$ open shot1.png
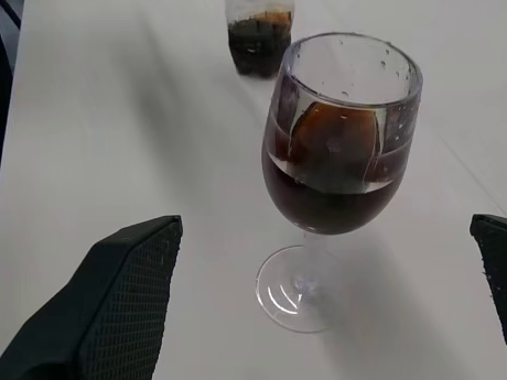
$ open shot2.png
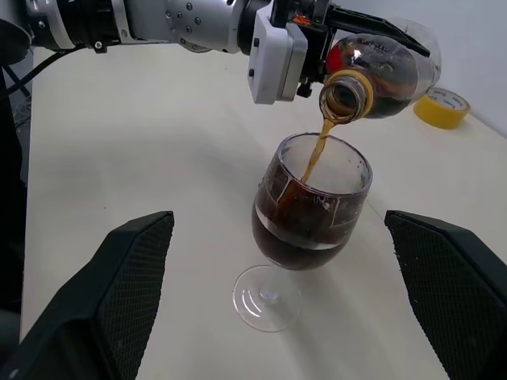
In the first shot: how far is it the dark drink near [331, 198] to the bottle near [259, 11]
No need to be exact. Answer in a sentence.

I get 28 cm.

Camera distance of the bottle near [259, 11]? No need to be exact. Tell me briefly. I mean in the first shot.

Approximately 41 cm.

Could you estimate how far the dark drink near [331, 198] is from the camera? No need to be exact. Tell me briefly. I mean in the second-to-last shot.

Roughly 18 cm.

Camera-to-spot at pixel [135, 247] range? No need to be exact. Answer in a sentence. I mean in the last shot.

I'd say 7 cm.

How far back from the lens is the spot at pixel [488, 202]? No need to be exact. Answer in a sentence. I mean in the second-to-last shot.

It's 36 cm away.

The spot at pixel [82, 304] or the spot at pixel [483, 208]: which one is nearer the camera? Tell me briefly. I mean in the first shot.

Going with the spot at pixel [82, 304].

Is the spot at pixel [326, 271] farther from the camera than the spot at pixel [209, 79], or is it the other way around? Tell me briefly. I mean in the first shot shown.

the spot at pixel [209, 79]

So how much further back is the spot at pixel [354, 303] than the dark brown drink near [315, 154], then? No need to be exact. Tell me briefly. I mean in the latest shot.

by 12 cm

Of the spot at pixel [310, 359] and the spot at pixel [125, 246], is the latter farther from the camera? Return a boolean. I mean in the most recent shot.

False

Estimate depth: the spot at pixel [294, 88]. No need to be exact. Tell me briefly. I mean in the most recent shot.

21 cm or so.

